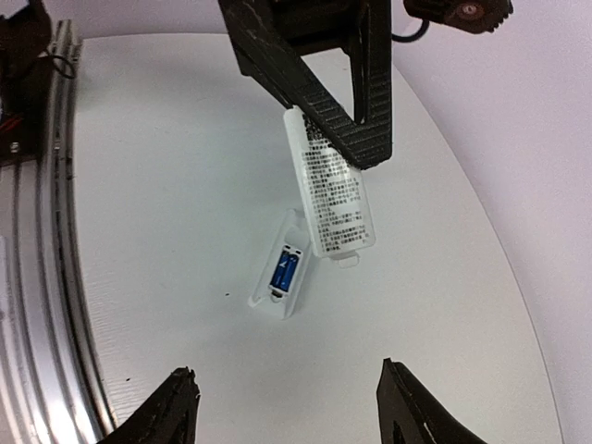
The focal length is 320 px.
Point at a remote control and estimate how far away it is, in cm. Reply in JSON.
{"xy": [274, 305], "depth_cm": 34.0}
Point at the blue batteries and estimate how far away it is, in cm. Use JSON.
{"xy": [284, 270], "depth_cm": 34.6}
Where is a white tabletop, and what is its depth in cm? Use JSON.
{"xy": [166, 185], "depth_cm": 36.0}
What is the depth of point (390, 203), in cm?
48.2
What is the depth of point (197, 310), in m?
0.312
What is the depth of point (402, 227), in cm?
46.9
